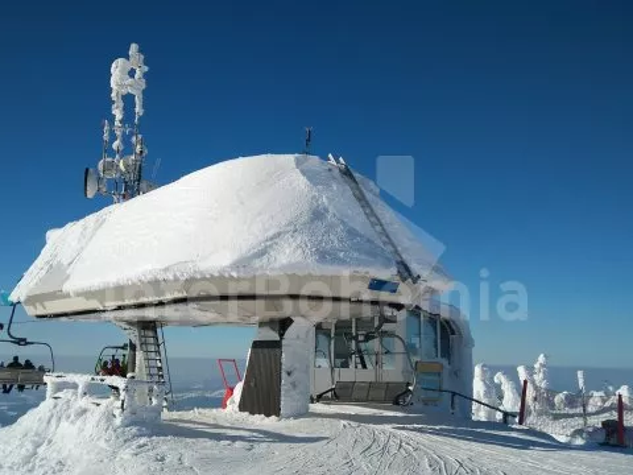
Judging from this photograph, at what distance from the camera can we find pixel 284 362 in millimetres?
15422

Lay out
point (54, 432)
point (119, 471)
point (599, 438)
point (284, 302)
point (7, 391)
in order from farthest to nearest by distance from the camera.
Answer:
point (599, 438), point (7, 391), point (284, 302), point (54, 432), point (119, 471)

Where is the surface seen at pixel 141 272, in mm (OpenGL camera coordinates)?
(-4276, -857, -13922)

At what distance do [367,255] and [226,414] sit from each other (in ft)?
20.1

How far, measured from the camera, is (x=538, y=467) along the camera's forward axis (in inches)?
418

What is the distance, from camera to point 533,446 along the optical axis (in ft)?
42.8

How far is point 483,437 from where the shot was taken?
13.9 m

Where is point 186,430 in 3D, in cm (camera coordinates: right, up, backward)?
(-290, -432, -1271)

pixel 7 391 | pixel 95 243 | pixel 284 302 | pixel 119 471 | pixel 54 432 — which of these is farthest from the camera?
pixel 7 391

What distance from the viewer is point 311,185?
15774mm

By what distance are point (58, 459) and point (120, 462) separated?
1577 mm

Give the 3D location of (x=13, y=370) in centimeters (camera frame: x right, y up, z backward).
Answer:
(-1055, -462, -1983)

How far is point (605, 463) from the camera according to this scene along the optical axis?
11397mm

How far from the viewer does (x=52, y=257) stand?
62.3 ft

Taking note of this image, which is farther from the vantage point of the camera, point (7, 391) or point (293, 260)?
point (7, 391)

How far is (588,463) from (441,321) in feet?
46.5

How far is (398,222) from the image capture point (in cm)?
1666

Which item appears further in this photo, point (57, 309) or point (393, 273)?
point (57, 309)

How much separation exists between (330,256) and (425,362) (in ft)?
36.3

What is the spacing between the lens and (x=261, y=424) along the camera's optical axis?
46.7ft

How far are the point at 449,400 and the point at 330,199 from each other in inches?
509

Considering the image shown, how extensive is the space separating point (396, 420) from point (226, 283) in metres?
6.30

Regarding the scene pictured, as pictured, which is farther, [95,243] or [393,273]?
[95,243]
